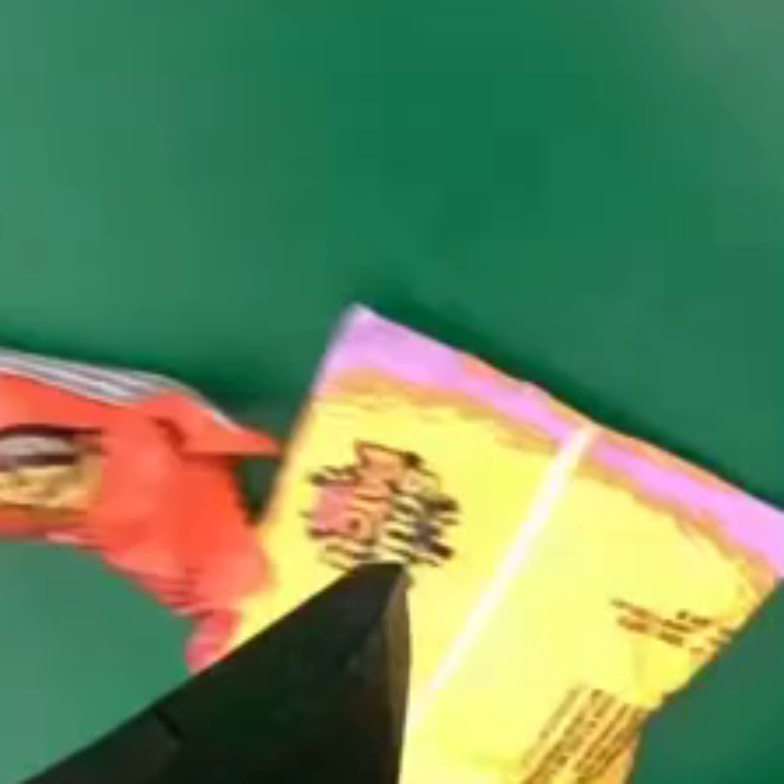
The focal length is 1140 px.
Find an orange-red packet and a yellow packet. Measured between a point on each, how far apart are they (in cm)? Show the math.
Orange-red packet: pixel (5, 460), depth ≈ 16.0 cm
Yellow packet: pixel (495, 617), depth ≈ 18.1 cm
Offset in the image plane ≈ 7.3 cm
Depth offset = 18.1 − 16.0 = 2.1 cm
Distance = √(offset in the image plane² + depth offset²) = √(7.3² + 2.1²) = 7.6 cm
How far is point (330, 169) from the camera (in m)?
0.16
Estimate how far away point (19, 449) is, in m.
0.16
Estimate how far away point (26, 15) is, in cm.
15.4
